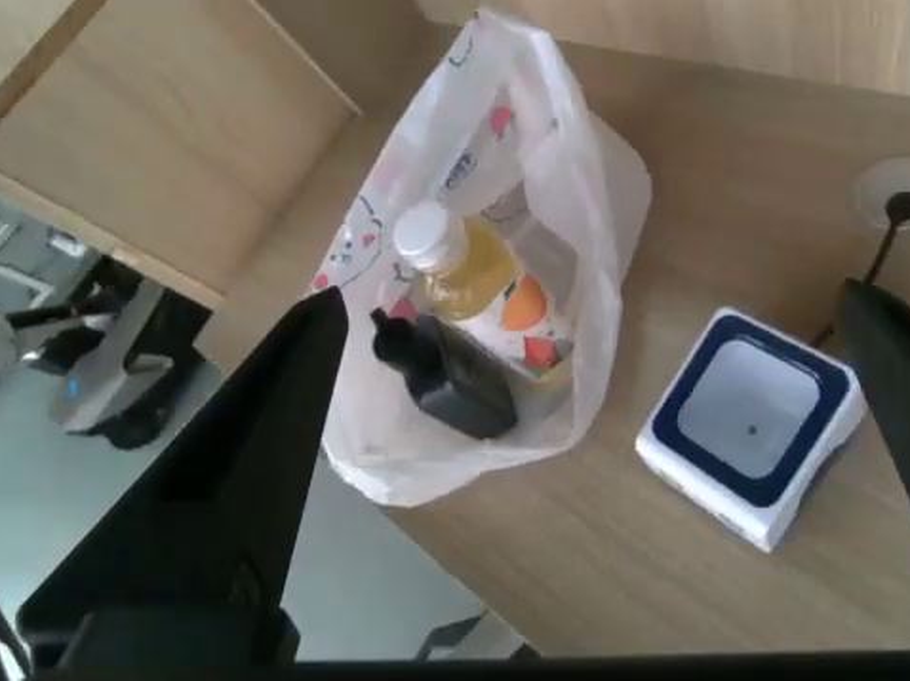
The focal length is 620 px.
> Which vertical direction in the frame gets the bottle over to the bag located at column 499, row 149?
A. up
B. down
A.
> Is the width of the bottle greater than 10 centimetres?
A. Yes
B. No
B.
